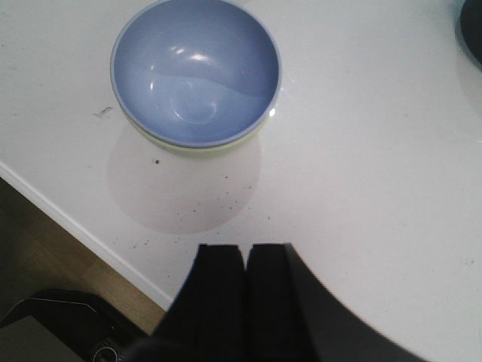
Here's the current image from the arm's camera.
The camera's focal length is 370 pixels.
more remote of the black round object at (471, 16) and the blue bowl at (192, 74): The black round object
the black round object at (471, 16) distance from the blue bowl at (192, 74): 0.313 metres
